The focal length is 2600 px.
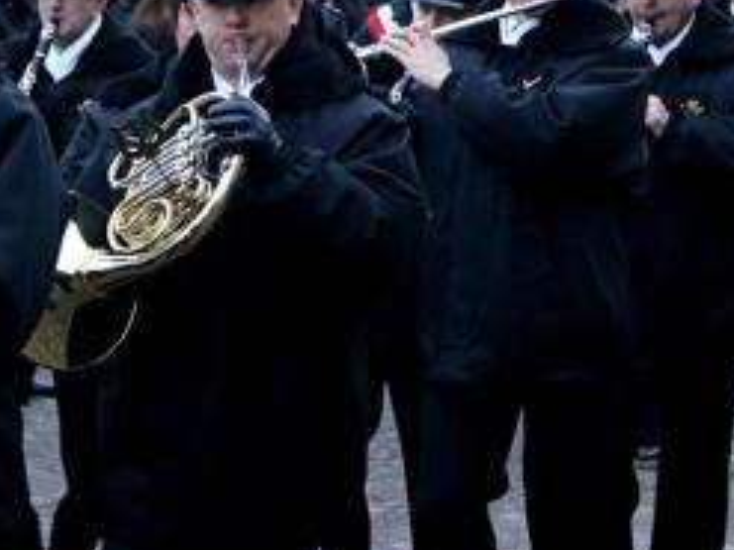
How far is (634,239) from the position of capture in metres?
7.53

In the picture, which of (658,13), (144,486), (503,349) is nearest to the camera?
(144,486)

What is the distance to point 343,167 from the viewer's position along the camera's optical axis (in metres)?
5.22

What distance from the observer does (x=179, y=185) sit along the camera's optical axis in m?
5.05

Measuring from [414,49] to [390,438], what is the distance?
186 inches

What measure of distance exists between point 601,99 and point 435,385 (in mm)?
806

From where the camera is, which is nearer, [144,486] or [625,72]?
[144,486]

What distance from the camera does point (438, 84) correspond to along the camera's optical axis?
613cm

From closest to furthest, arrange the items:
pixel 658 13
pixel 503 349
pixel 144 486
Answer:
pixel 144 486 → pixel 503 349 → pixel 658 13

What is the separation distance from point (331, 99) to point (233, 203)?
49 centimetres

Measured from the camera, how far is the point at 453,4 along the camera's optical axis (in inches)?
284

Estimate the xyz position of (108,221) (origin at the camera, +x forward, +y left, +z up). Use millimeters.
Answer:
(5222, 516, 107)

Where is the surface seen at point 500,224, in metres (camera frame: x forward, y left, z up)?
(6.30, -0.32, 0.12)

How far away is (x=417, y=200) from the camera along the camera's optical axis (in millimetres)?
5361

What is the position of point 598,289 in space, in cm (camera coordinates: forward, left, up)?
(632, -56, -4)

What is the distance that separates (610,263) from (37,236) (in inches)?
91.8

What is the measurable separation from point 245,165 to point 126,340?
48cm

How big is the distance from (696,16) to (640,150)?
1433 mm

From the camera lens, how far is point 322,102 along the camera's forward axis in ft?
17.7

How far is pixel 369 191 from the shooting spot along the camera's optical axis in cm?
521

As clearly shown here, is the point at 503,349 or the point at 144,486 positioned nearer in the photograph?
the point at 144,486

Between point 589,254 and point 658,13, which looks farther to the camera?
point 658,13

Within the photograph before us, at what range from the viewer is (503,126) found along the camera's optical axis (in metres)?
6.10
